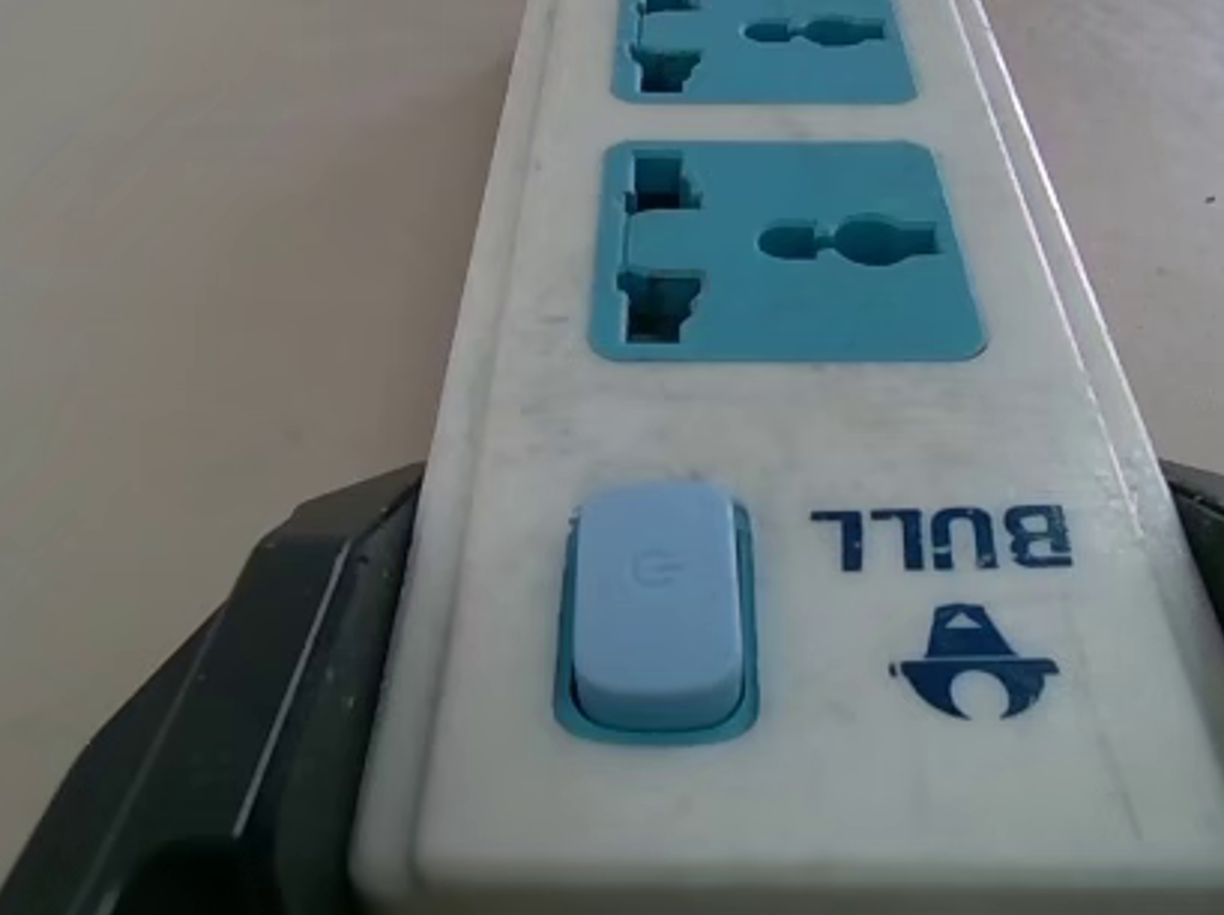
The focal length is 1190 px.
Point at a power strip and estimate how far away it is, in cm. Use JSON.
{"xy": [821, 731], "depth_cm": 7.2}
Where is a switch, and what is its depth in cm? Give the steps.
Pixel: (659, 635)
Endpoints: (570, 607), (743, 607)
Size in pixels = 743 − 570 = 173 px
Physical size ≈ 1.1 cm
Distance from the camera = focal length × physical size ÷ size in pixels = 1190 × 1.1 ÷ 173 = 7.6 cm
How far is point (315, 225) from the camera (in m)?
0.165
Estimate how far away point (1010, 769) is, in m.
0.070
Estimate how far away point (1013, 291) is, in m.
0.103
